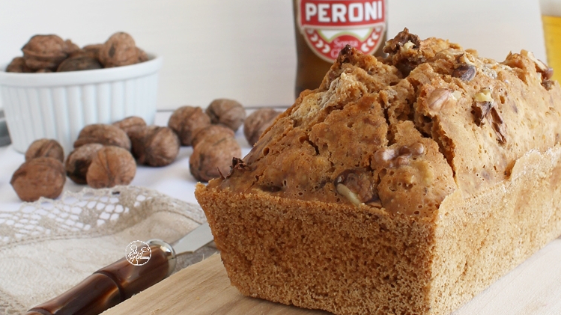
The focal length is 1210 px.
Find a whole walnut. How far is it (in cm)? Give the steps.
Position in the image: (103, 136)
Edges: (79, 134), (128, 138)
Apparent size = sqrt((128 - 79)^2 + (138 - 134)^2) = 49 px
True size: about 3.1 cm
Distance = focal length * true size / apparent size = 1210 * 3.1 / 49 = 76.6 cm
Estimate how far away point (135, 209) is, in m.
0.634
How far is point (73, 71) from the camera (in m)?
0.771
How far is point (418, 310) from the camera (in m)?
0.498
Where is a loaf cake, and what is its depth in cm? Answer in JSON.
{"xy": [405, 182], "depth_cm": 49.1}
